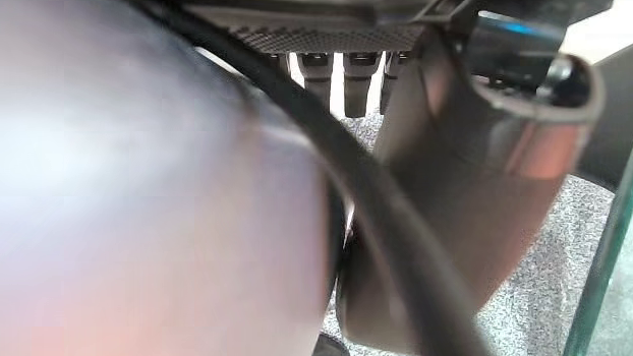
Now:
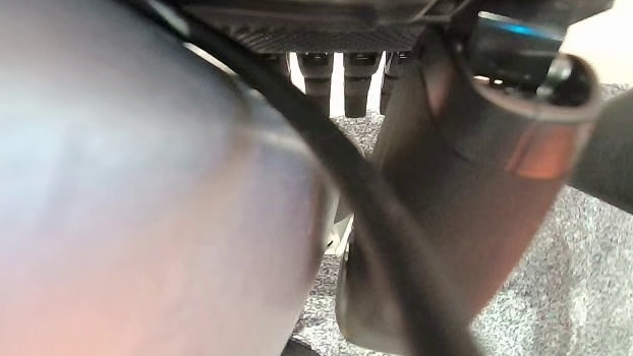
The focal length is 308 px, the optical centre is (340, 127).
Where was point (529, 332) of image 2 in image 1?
[525, 300]
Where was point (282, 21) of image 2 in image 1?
on the gripper
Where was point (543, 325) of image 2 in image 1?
[537, 293]
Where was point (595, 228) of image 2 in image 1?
[573, 199]
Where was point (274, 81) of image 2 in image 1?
on the gripper
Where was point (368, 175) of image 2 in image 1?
on the gripper
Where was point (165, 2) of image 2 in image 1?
on the gripper
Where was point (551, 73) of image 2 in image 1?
on the gripper
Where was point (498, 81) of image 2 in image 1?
on the gripper
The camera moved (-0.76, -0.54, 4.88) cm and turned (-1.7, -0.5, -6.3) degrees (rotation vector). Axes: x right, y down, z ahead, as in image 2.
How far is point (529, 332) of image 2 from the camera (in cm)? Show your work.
In image 1: (525, 300)
Lens distortion: small
With the camera's turn undone = (525, 300) rotated by (1.7, 0.5, 6.3) degrees = (506, 308)
Disparity in y = 308 − 332 = -24 px
Pixels from centre = 308 − 127 = 181 px
Depth = (focal length × move down − pixels from centre × move ahead) ÷ disparity = (308 × (-0.54) − 181 × 4.88) ÷ (-24) = (-166.32 − 883.28) ÷ (-24) = -1049.6 ÷ (-24) = 43.7 cm
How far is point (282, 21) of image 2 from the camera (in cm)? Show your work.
In image 1: it moves with the camera, so can't triangulate
Depth ≈ 6.7 cm
